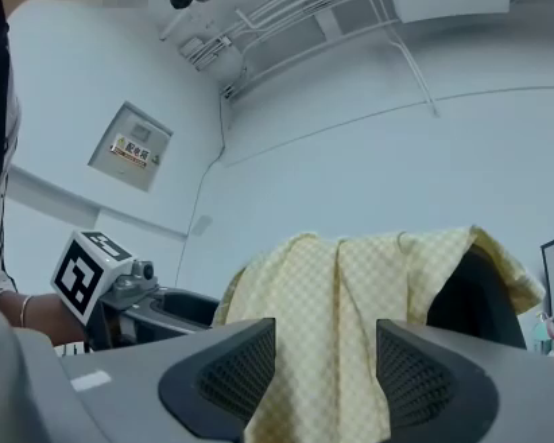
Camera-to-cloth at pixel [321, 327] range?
4.2 inches

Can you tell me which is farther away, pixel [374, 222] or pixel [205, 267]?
Pixel [205, 267]

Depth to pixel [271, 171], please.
55.4 inches

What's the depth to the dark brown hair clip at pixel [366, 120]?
No dark brown hair clip visible

